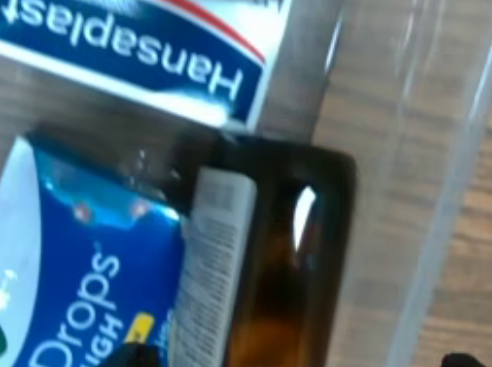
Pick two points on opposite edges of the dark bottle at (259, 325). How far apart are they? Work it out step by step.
Real size ≈ 4.1 cm
Endpoints: (175, 311), (330, 337)
Size in the image = √((330 − 175)² + (337 − 311)²) = 157 px
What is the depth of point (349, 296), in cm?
23.8
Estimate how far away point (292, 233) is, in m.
0.149
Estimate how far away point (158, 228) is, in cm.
18.8
